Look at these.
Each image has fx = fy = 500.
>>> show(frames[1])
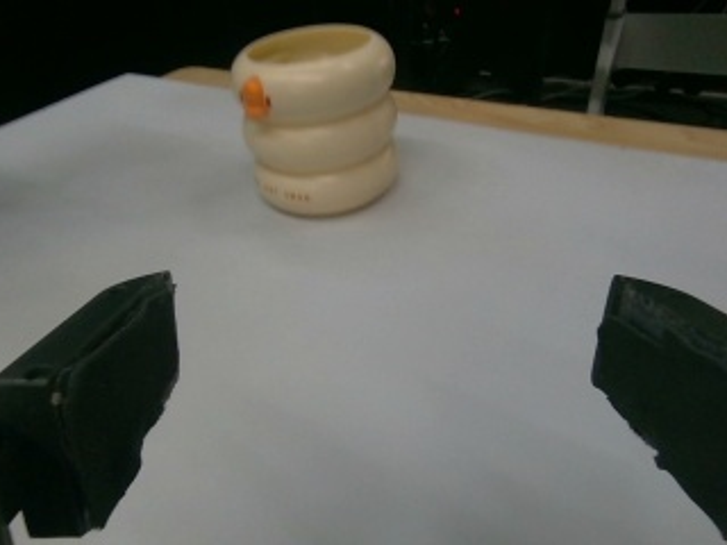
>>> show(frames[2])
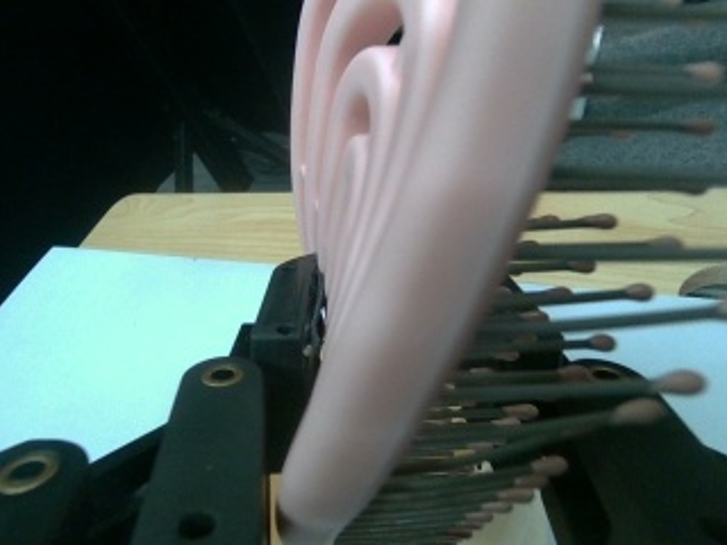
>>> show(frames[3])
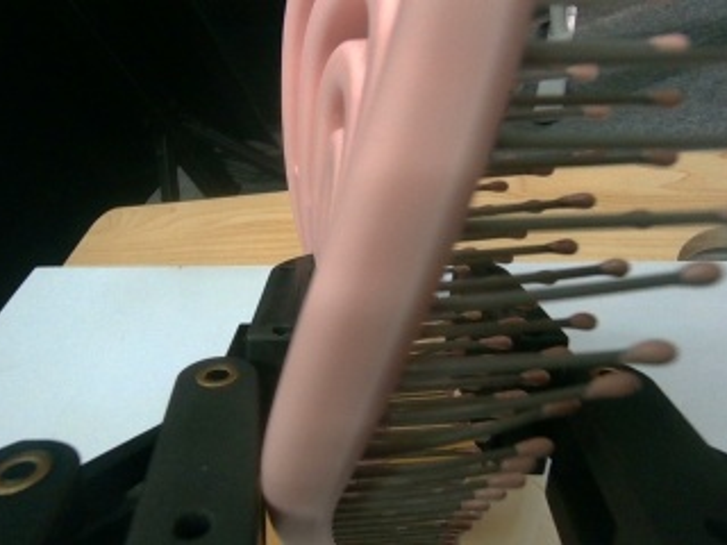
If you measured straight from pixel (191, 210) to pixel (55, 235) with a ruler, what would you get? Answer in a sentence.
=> The segment joining pixel (191, 210) and pixel (55, 235) has a length of 0.745 metres.
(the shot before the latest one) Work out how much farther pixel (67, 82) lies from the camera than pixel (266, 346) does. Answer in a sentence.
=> Measured from the camera, pixel (67, 82) sits behind pixel (266, 346) by 0.914 metres.
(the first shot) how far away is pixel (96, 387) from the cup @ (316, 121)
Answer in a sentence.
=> As the crow flies, the cup @ (316, 121) to pixel (96, 387) is 0.243 metres.
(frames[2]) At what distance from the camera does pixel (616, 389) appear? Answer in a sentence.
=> The camera is separated from pixel (616, 389) by 0.070 metres.
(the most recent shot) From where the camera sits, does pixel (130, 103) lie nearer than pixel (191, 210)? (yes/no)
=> no
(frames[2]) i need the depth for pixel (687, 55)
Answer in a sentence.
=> The depth at pixel (687, 55) is 1.321 metres.
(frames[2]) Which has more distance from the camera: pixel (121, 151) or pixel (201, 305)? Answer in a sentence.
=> Between pixel (201, 305) and pixel (121, 151), the greater distance from the camera belongs to pixel (121, 151).
